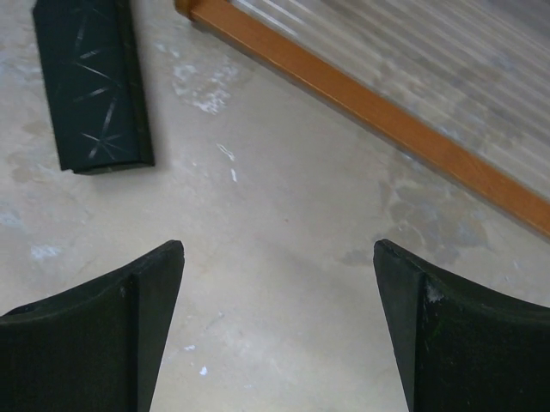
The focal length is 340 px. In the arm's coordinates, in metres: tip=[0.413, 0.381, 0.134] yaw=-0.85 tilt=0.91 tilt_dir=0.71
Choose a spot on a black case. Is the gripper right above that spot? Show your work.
Black case: at (84, 36)
Spot straight below the gripper: (277, 232)
Error right in the image: about -0.128 m
Error up in the image: about 0.133 m
Image right, in the arm's axes = (cos(yaw), sin(yaw)) = (cos(-0.85), sin(-0.85)) = (0.660, -0.751)
Image up, in the arm's axes = (-sin(yaw), cos(yaw)) = (0.751, 0.660)
Move = error right * image right + error up * image up = -0.128 * (0.660, -0.751) + 0.133 * (0.751, 0.660) = (0.015, 0.184) m
Goal = tip + move = (0.413, 0.381) + (0.015, 0.184) = (0.428, 0.565) m
Length of the move = sqrt(0.015^2 + 0.184^2) = 0.185 m
Lined up (within 0.02 m)? 0.185 >= 0.02, so no
